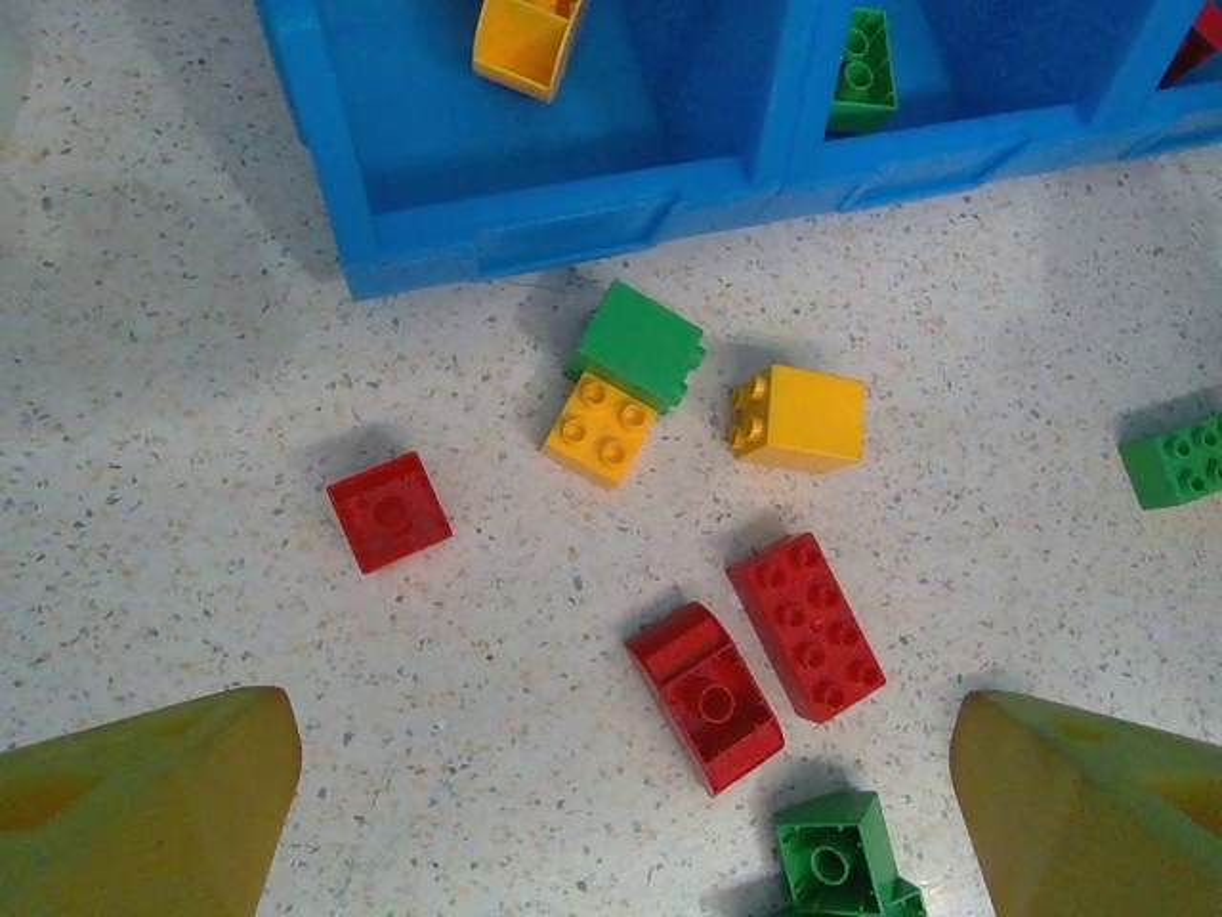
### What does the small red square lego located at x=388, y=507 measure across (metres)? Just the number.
0.03

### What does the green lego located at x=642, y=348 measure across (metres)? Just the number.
0.04

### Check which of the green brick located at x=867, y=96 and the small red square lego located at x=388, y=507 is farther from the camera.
green brick

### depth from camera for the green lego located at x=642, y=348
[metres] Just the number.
0.27

